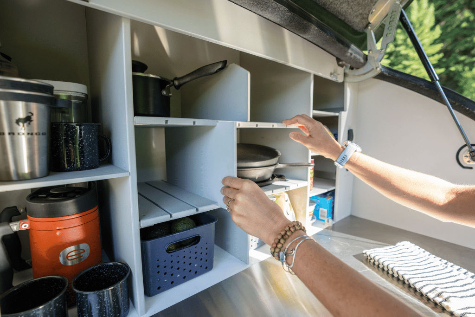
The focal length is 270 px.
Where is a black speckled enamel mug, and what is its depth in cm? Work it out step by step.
Position in the image: (76, 146)
Edges: (50, 151), (110, 141)
Apparent span = √((110 - 50)² + (151 - 141)²) = 61 px
Actual span ≈ 13.2 cm
Depth = focal length · actual span / apparent span = 270 · 13.2 / 61 = 58.4 cm
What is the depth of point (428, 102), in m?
1.125
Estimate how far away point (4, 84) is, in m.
0.459
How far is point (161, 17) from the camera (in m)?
0.578
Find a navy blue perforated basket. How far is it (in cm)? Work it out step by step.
Position in the image: (179, 258)
Edges: (144, 283), (216, 221)
Apparent span = √((216 - 144)² + (283 - 221)²) = 95 px
Actual span ≈ 25.9 cm
Depth = focal length · actual span / apparent span = 270 · 25.9 / 95 = 73.6 cm
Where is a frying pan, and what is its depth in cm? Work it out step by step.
Position in the image: (260, 162)
Edges: (237, 160), (312, 165)
Apparent span = √((312 - 237)² + (165 - 160)²) = 75 px
Actual span ≈ 25.1 cm
Depth = focal length · actual span / apparent span = 270 · 25.1 / 75 = 90.4 cm
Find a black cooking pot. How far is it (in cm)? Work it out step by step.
Position in the image: (160, 87)
Edges: (134, 98), (226, 62)
Apparent span = √((226 - 134)² + (98 - 62)²) = 99 px
Actual span ≈ 24.9 cm
Depth = focal length · actual span / apparent span = 270 · 24.9 / 99 = 67.9 cm
